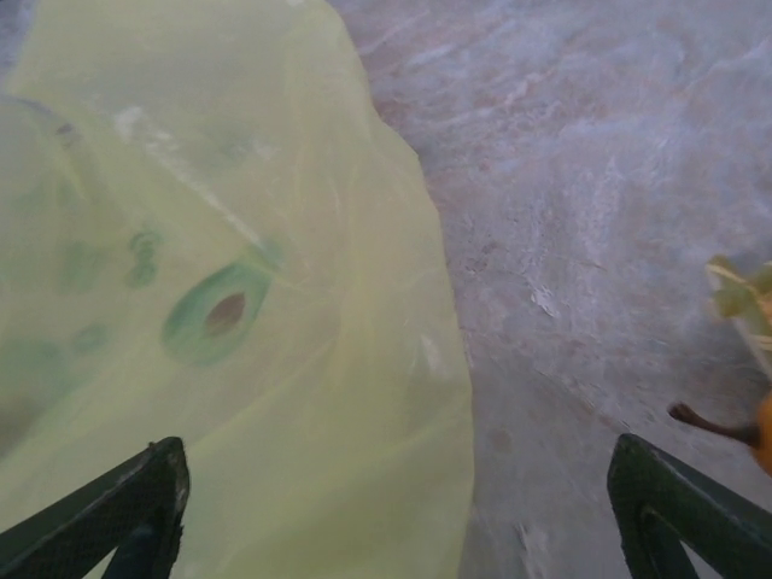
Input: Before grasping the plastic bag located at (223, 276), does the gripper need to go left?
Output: Yes.
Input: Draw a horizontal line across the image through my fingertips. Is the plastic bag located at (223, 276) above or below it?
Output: Above.
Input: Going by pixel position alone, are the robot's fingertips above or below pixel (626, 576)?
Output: Above.
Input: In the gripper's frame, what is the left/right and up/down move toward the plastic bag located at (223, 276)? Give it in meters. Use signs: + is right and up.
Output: -0.085, -0.021
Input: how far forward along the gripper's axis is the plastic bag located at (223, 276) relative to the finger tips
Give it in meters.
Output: 0.137
